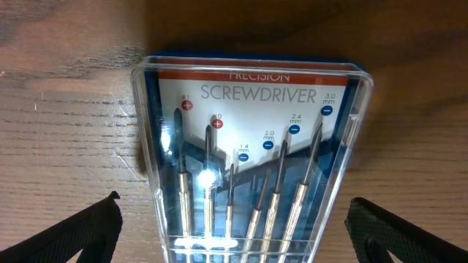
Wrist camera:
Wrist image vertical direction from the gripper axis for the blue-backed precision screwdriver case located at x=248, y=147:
Up.
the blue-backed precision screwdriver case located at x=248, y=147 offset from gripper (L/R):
0.007 m to the right.
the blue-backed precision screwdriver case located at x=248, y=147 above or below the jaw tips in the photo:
Above.
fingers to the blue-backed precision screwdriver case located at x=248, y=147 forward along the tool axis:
0.012 m.
